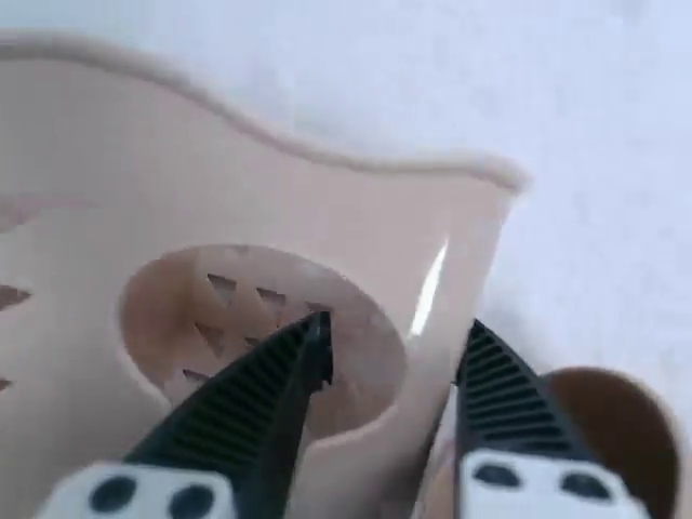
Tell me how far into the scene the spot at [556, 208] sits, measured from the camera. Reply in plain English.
Close to 15.2 cm.
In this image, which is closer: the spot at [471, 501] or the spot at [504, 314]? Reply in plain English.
the spot at [471, 501]
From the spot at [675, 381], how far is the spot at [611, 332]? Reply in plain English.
Close to 2.6 cm.
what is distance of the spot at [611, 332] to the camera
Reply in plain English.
The camera is 15.4 cm from the spot at [611, 332].
